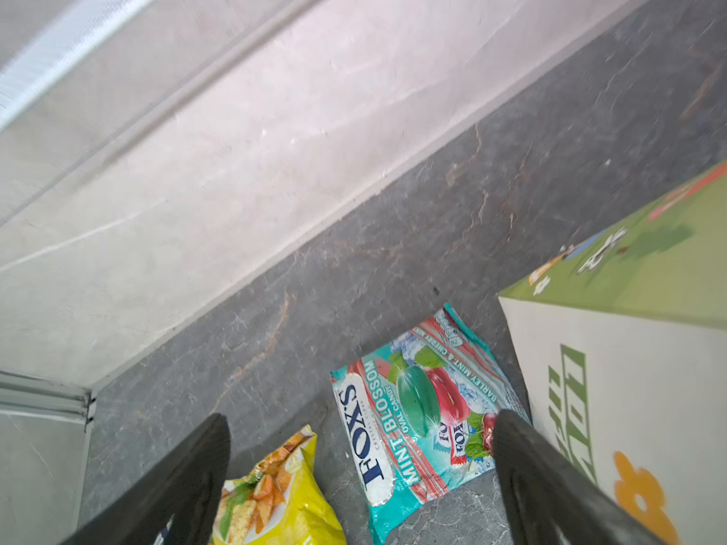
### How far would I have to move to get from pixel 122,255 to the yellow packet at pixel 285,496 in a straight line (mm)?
334 mm.

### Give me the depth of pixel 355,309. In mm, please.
363 mm.

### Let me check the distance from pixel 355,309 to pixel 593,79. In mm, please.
403 mm.

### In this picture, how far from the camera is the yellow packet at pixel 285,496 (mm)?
256 mm.

